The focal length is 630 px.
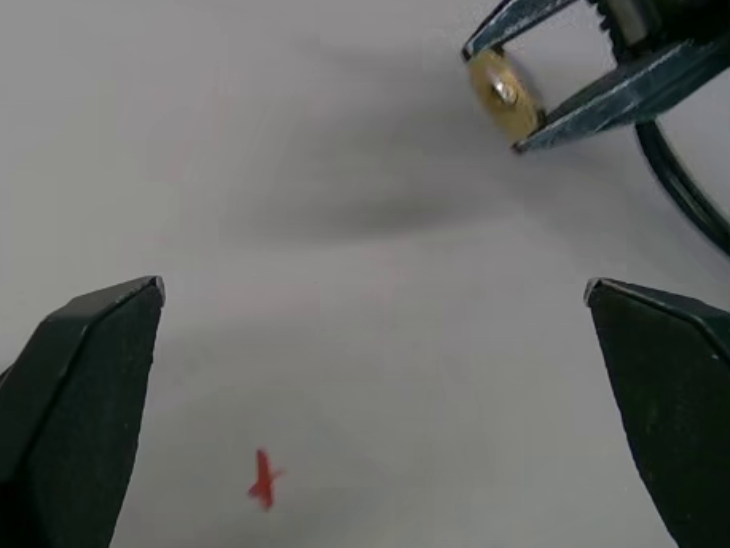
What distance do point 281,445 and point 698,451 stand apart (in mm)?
120

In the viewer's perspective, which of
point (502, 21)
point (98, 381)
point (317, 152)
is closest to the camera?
point (98, 381)

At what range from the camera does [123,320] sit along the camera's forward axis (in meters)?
0.08

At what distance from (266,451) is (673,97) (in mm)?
141

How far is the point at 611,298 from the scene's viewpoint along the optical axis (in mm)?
97

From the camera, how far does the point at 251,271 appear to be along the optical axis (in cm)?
19.9

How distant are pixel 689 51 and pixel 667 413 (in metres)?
0.11

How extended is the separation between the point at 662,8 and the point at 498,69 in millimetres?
67

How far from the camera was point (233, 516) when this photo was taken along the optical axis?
157 millimetres

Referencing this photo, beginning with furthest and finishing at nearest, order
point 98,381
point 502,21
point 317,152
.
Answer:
point 317,152, point 502,21, point 98,381

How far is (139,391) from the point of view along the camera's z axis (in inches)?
3.54

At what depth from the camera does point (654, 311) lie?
0.09 metres

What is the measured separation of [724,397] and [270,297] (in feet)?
0.47

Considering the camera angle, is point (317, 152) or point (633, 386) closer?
point (633, 386)

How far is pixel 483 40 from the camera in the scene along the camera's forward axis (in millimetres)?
149

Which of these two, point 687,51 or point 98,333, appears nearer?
point 98,333

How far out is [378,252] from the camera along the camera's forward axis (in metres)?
0.23

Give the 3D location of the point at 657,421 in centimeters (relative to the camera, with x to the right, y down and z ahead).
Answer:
(3.9, 2.0, 8.6)

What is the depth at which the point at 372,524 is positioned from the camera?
0.18 meters

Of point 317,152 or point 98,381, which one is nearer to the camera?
point 98,381

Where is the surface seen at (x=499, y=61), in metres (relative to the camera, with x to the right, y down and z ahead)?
(0.032, -0.050, 0.149)

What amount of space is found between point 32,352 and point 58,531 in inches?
0.76

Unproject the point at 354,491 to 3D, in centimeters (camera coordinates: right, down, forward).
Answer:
(-0.3, 6.4, 18.4)
